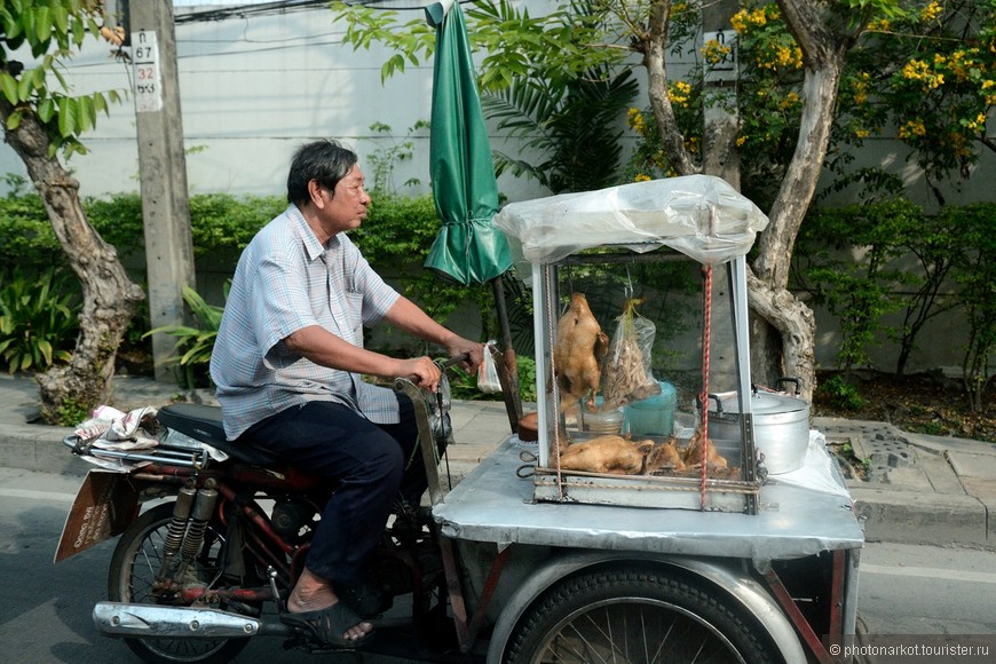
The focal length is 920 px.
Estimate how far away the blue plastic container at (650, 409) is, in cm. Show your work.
Opposite edges: (659, 380), (659, 437)
Actual span: about 19.7 cm
Span in the image = 437 - 380 = 57 px
Depth = focal length * actual span / span in the image = 920 * 19.7 / 57 = 318.0 cm
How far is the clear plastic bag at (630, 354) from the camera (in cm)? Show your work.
Opposite edges: (629, 298), (632, 402)
Actual span: about 33.8 cm
Span in the image = sqrt((632 - 629)^2 + (402 - 298)^2) = 104 px
Depth = focal length * actual span / span in the image = 920 * 33.8 / 104 = 299.0 cm
